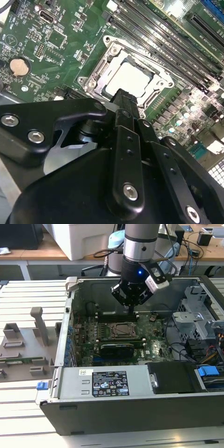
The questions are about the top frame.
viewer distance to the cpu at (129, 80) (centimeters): 22
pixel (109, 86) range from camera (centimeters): 22
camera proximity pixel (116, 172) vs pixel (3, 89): pixel (116, 172)
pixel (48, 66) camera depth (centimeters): 21
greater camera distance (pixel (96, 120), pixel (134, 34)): pixel (134, 34)
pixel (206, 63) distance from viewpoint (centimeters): 22
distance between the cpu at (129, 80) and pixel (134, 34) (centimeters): 5
